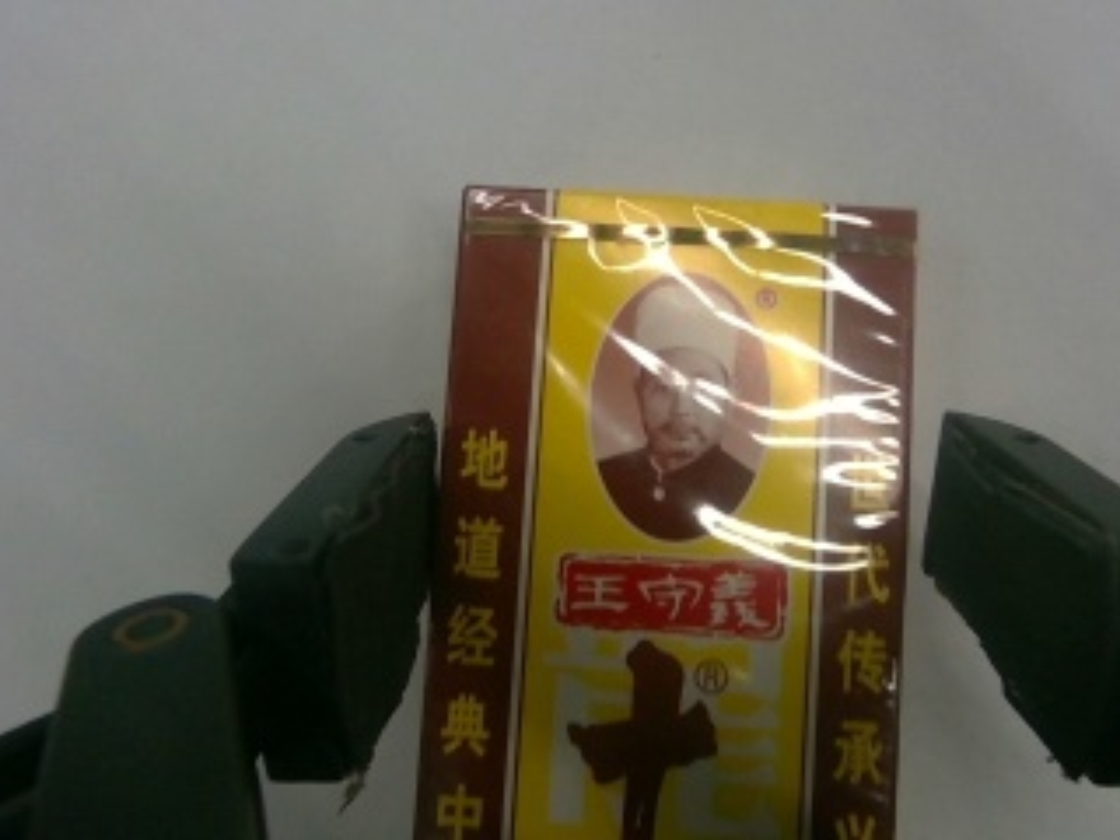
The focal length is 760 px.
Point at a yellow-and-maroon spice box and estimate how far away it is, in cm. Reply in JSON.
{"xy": [666, 596], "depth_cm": 9.4}
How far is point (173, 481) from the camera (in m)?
0.123
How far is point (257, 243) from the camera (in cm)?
12.5
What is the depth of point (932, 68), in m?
0.125
